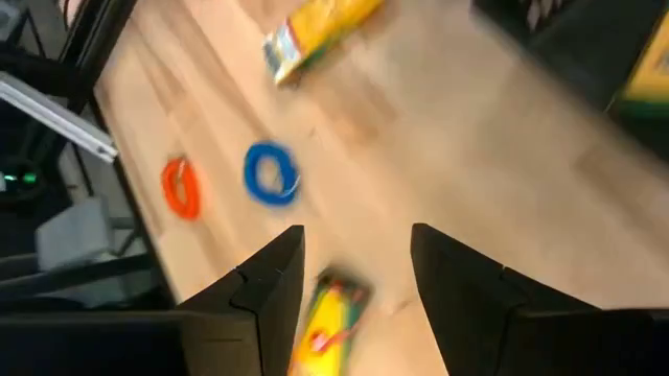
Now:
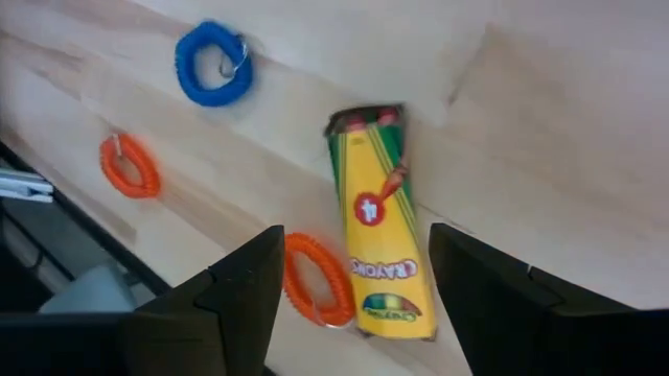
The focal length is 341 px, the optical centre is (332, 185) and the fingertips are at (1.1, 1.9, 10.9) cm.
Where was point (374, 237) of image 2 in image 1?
[313, 362]
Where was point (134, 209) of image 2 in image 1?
[170, 215]
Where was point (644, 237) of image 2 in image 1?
out of view
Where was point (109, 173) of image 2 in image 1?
[165, 182]
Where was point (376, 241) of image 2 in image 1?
[313, 365]
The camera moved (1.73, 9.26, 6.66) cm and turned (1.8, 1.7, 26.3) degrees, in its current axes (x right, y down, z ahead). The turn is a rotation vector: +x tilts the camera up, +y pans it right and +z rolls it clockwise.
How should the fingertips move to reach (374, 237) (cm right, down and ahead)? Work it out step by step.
In image 1: (313, 362)
Lens distortion: small
Corrected for the turn = (313, 362) rotated by (-1.8, -1.7, -26.3) degrees = (387, 367)
Shift in y = 367 - 237 = 130 px
Pixels from centre = 367 - 185 = 182 px
Depth = (focal length * move down - pixels from centre * move ahead) / shift = (341 * 9.26 - 182 * 6.66) / 130 = (3157.66 - 1212.12) / 130 = 1945.54 / 130 = 15.0 cm
Right of the camera = (x - centre x) * depth / focal length = (374 - 332) * 15.0 / 341 = 1.8 cm
Down from the camera = (y - centre y) * depth / focal length = (237 - 185) * 15.0 / 341 = 2.3 cm
From the fingertips = (right, down, depth) - fingertips = (1.8, 2.3, 15.0) - (1.1, 1.9, 10.9) = (0.7, 0.4, 4.1) cm
Would the fingertips close on that exact spot? no
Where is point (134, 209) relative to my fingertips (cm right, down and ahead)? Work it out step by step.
In image 1: (170, 215)
Lens distortion: small
Corrected for the turn = (170, 215) rotated by (-1.8, -1.7, -26.3) degrees = (190, 298)
Shift in y = 298 - 209 = 89 px
Pixels from centre = 298 - 185 = 113 px
Depth = (focal length * move down - pixels from centre * move ahead) / shift = (341 * 9.26 - 113 * 6.66) / 89 = (3157.66 - 752.58) / 89 = 2405.08 / 89 = 27.0 cm
Right of the camera ≈ -15.8 cm
Down from the camera ≈ 2.0 cm
From the fingertips = (right, down, depth) - fingertips = (-15.8, 2.0, 27.0) - (1.1, 1.9, 10.9) = (-16.9, 0.1, 16.1) cm
Would the fingertips close on that exact spot? no
